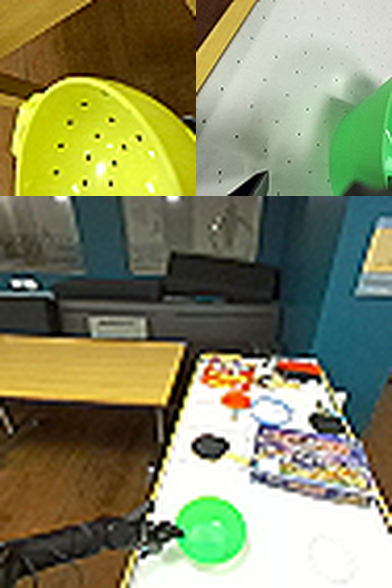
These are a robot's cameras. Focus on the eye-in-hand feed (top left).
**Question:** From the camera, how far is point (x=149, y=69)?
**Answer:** 100.1 centimeters.

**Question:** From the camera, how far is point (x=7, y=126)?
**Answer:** 152.0 centimeters.

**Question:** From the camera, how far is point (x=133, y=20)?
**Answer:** 109.3 centimeters.

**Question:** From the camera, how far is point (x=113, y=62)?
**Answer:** 112.2 centimeters.

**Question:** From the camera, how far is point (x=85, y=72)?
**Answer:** 122.0 centimeters.

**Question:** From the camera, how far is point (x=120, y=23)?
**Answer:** 113.4 centimeters.

